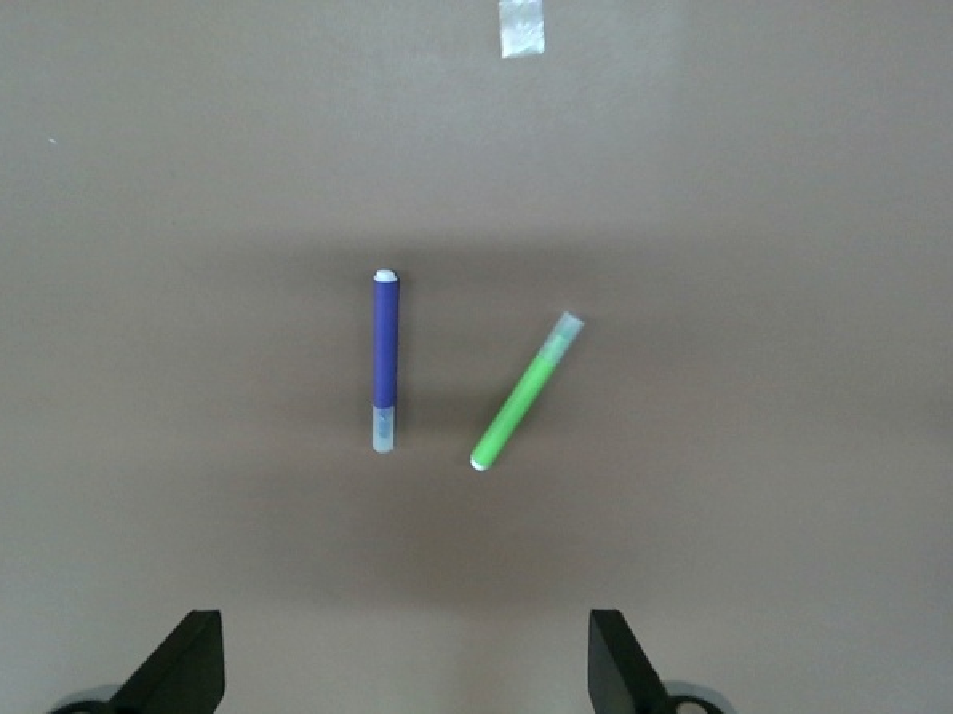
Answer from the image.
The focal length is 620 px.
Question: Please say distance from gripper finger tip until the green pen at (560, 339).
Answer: 28.8 cm

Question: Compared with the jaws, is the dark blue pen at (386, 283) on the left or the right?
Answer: left

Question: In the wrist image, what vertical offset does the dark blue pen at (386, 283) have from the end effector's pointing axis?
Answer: up 11.1 cm

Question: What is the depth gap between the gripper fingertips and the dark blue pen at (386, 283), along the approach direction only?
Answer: 25.5 cm

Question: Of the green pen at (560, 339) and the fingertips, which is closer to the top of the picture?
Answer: the green pen at (560, 339)

